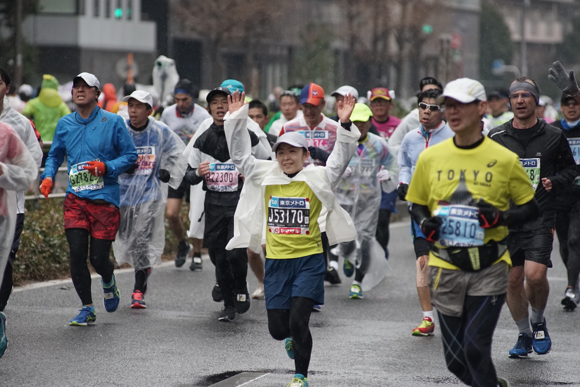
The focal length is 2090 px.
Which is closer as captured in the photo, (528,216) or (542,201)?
(528,216)

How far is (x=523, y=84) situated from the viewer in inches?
570

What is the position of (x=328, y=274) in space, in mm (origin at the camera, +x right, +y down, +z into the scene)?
(405, 855, 22115)

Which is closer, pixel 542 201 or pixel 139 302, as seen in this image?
pixel 542 201

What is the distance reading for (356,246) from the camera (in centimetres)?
2074

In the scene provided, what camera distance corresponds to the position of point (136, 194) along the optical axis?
19.0 meters

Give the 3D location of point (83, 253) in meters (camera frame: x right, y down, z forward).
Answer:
(-1.62, 0.47, 16.36)

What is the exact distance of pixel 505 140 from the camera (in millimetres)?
14723

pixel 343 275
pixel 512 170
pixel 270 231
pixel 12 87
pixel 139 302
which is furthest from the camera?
pixel 12 87

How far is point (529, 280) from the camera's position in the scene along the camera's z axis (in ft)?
48.1

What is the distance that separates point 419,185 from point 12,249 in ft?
13.8

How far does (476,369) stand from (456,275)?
512mm

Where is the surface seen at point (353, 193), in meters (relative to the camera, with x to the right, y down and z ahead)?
(0.63, 0.00, 20.77)

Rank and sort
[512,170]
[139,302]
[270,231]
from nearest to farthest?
[512,170] < [270,231] < [139,302]

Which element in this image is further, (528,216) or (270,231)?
(270,231)

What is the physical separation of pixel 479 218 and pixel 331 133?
377 inches

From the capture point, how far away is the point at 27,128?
1499cm

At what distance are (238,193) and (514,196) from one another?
7608 millimetres

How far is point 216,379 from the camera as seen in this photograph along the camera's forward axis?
43.1 feet

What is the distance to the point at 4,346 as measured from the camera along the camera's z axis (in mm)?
13680

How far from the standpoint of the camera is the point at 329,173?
522 inches

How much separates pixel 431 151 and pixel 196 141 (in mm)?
7651

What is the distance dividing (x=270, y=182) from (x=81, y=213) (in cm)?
363
